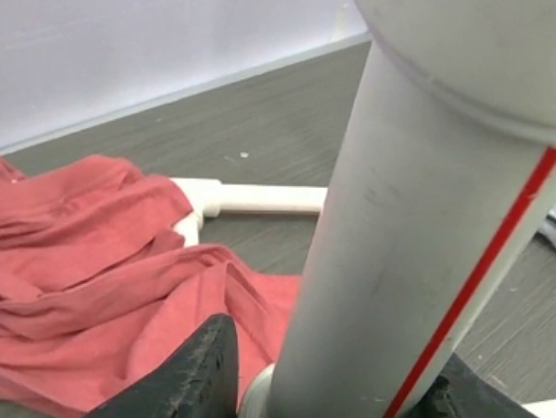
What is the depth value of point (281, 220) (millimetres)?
611 millimetres

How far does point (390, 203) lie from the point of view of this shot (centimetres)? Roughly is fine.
7 centimetres

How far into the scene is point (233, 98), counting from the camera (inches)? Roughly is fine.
29 inches

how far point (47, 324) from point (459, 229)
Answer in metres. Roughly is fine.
0.41 metres

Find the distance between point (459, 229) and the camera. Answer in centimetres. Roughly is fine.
7 centimetres

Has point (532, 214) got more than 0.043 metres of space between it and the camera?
yes

